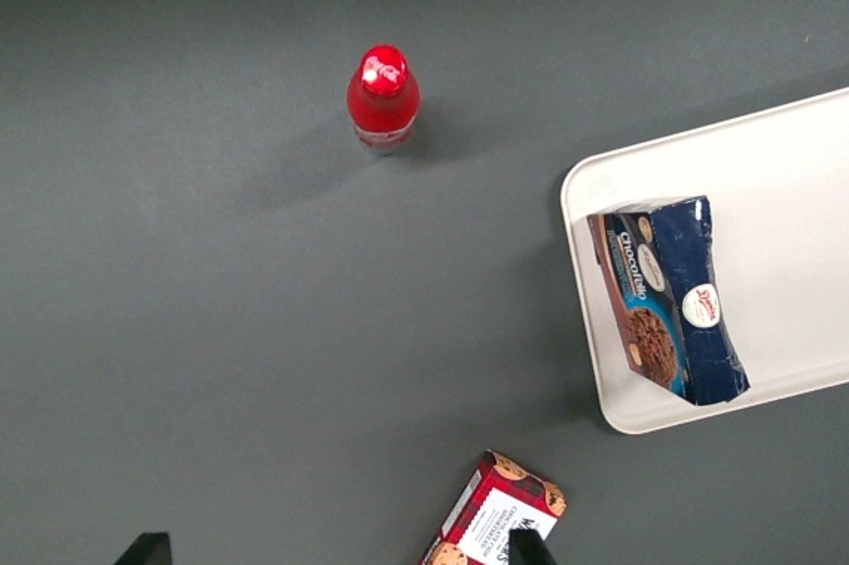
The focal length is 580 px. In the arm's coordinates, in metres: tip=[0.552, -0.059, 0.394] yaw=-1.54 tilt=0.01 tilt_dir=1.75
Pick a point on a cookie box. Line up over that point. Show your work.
Cookie box: pixel (677, 295)
Going straight down, the gripper lands at: (366, 334)
Gap right in the picture ~ 0.221 m
Gap up in the picture ~ 0.044 m
Picture right, in the arm's axes = (cos(yaw), sin(yaw)) = (cos(-1.54), sin(-1.54)) = (0.031, -1.000)
Picture up, in the arm's axes = (-sin(yaw), cos(yaw)) = (1.000, 0.031)
Move = gap right * picture right + gap up * picture up = 0.221 * (0.031, -1.000) + 0.044 * (1.000, 0.031) = (0.051, -0.220) m
Goal = tip + move = (0.552, -0.059) + (0.051, -0.220) = (0.603, -0.279) m
Distance to move = sqrt(0.051**2 + (-0.220)**2) = 0.226 m
Already lined up (within 0.02 m)? 0.226 >= 0.02, so no
